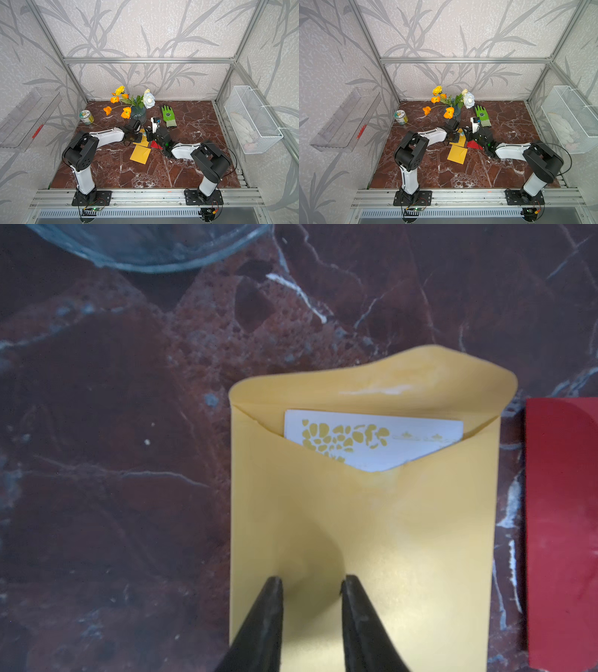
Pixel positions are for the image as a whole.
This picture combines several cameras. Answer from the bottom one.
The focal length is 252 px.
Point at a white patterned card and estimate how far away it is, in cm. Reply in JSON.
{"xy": [374, 441], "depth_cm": 9.9}
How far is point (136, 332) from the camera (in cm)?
9.0
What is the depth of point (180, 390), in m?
0.093
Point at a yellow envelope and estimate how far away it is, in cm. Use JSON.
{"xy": [363, 534], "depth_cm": 10.1}
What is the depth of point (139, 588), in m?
0.093
